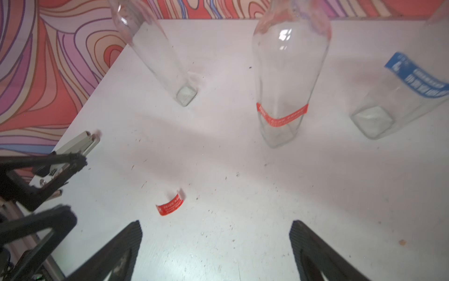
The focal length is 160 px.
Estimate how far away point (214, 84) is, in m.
0.40
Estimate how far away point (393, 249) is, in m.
0.20
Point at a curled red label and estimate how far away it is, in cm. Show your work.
Pixel: (167, 208)
Endpoints: (158, 211), (181, 199)
Size in pixels = √((181 − 158)² + (211 − 199)²) = 26 px
Actual size ≈ 5.0 cm
Depth = focal length × actual size / size in pixels = 160 × 5.0 / 26 = 30.8 cm
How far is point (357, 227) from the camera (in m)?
0.22
